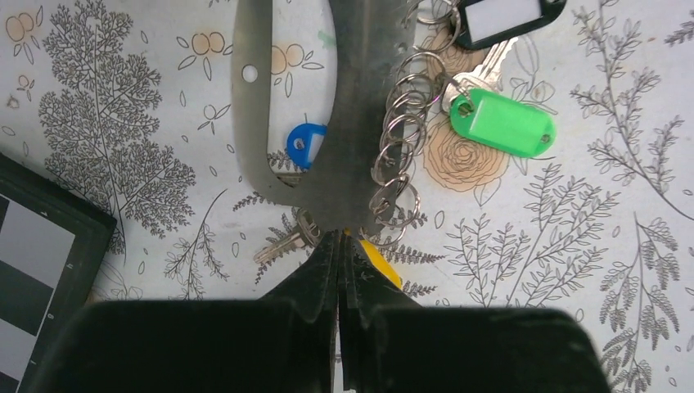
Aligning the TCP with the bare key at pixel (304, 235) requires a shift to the left.
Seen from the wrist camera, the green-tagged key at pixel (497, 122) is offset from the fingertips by 69 mm to the right.
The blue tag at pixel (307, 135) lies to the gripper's left.
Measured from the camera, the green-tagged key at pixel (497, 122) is 156 mm away.
